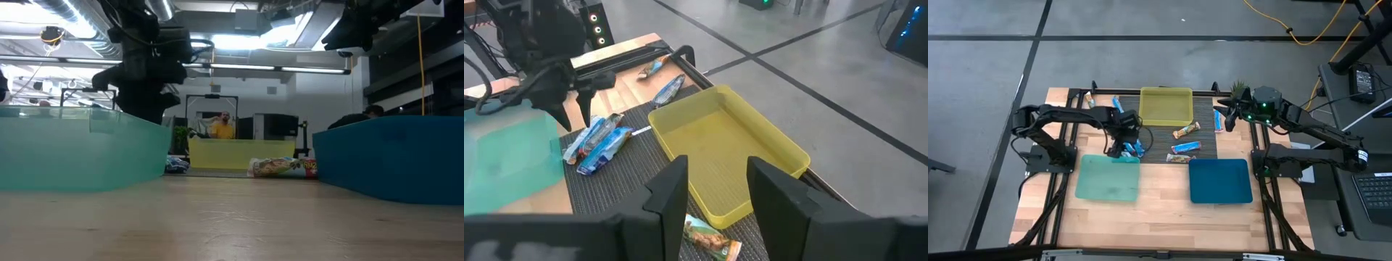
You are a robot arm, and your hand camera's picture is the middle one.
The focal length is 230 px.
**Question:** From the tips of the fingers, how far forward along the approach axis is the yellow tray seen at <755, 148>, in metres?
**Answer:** 0.324 metres.

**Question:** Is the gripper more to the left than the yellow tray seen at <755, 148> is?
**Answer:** Yep.

